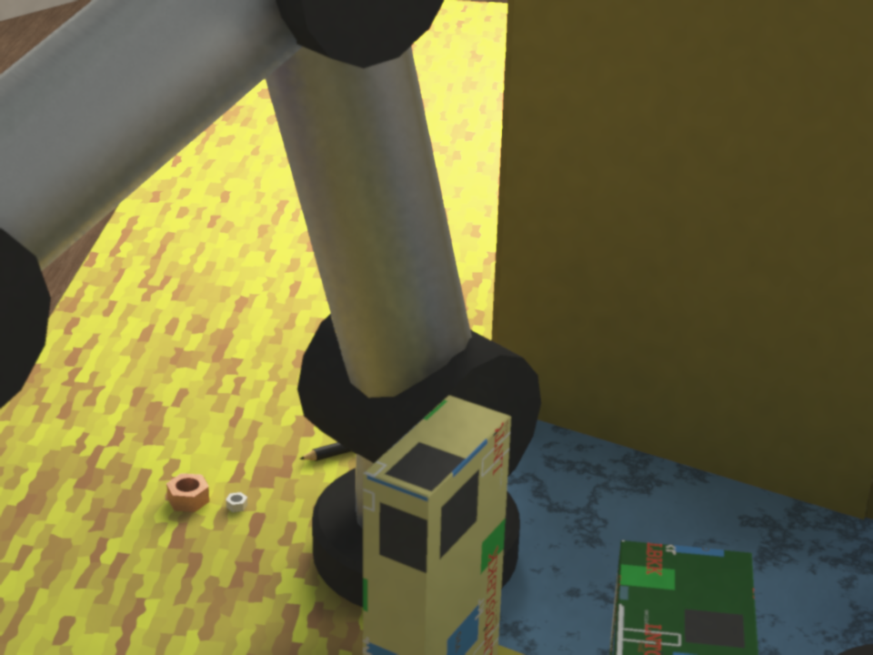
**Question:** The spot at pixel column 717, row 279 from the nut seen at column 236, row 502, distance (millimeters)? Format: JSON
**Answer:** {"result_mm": 361}

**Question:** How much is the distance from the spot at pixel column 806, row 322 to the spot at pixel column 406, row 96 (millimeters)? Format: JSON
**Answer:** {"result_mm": 367}

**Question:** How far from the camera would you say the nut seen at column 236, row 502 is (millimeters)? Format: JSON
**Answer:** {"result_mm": 1115}

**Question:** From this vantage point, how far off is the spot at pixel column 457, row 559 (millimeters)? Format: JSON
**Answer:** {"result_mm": 875}

